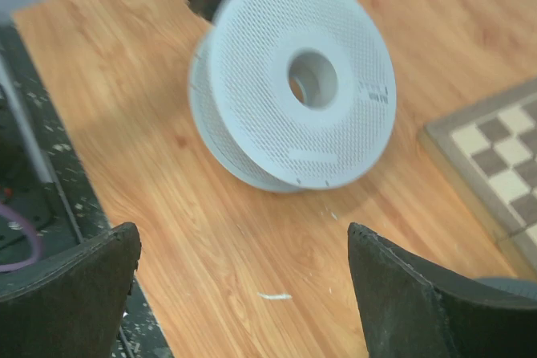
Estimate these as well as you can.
the chessboard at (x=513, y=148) distance along gripper axis - 7.5 inches
viewer distance to the white spool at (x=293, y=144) - 12.0 inches
side shift to align with the chessboard - 11.3 inches right
the white spool sideways correction - 1.6 inches right
